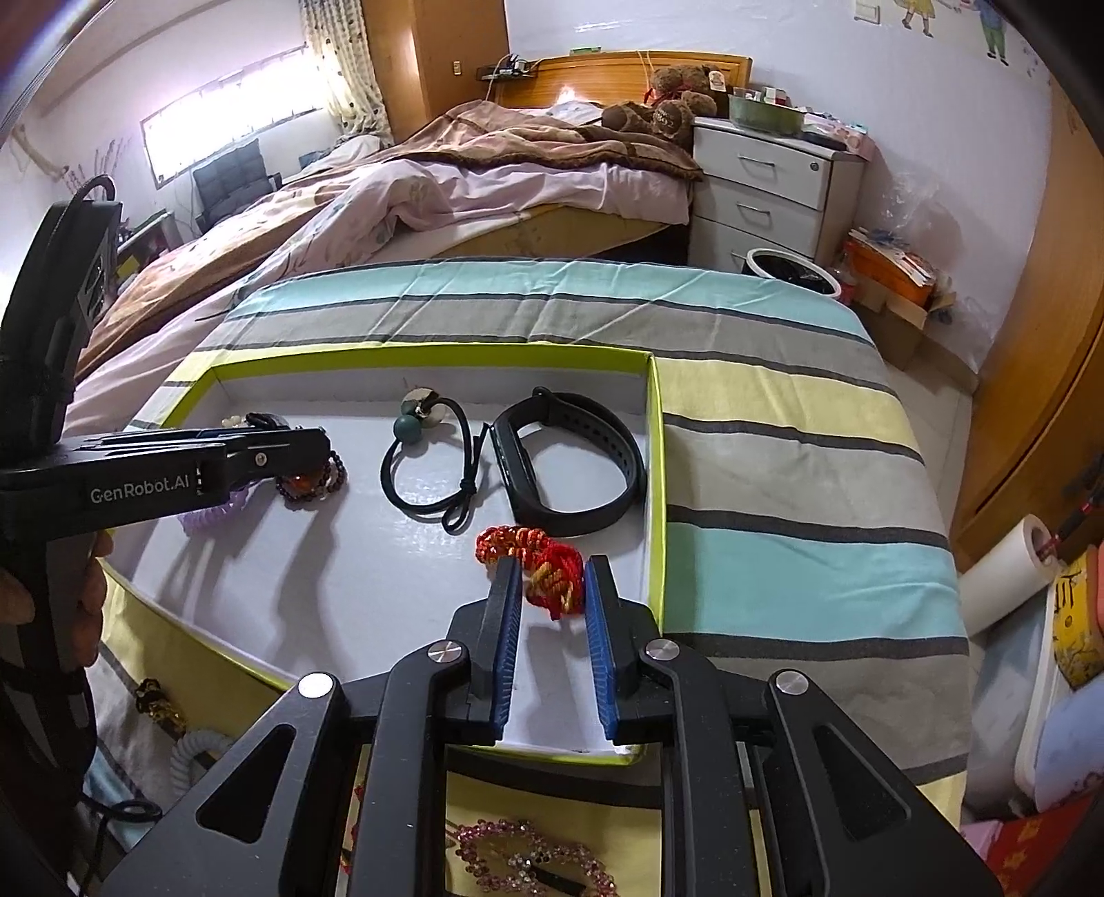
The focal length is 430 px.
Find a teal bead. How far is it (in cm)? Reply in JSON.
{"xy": [408, 428], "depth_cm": 18.5}
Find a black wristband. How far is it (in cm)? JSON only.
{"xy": [573, 412], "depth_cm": 17.5}
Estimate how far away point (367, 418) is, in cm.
20.4
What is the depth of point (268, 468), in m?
0.140
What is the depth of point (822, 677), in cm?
10.7
